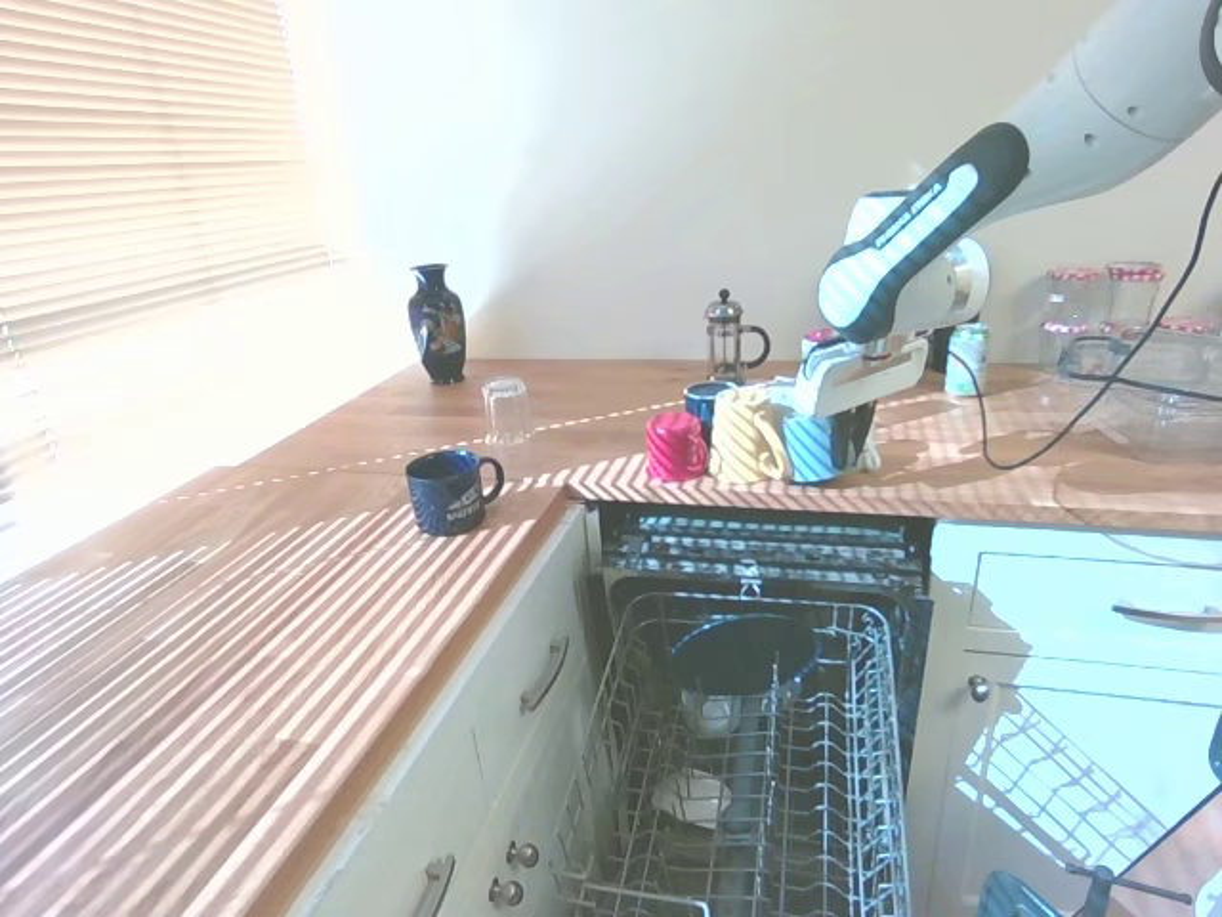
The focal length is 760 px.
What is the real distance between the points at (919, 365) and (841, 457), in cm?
15.2
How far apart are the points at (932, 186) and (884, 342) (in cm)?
25.6
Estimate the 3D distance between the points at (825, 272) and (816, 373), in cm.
14.4
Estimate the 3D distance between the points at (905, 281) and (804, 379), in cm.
20.7
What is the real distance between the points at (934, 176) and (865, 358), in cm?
28.7
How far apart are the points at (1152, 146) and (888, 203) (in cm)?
27.6
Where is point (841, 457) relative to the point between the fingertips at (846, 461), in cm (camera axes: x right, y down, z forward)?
-1.0, -0.5, -0.7
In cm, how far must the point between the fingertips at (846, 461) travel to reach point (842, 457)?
1.5
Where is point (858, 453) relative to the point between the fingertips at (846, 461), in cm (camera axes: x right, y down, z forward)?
1.1, -1.0, -1.3
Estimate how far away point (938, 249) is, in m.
0.66
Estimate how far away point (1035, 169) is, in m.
0.59
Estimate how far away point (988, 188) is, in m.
0.61
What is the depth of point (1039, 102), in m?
0.58
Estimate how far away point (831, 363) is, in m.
0.88
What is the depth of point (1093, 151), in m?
0.57
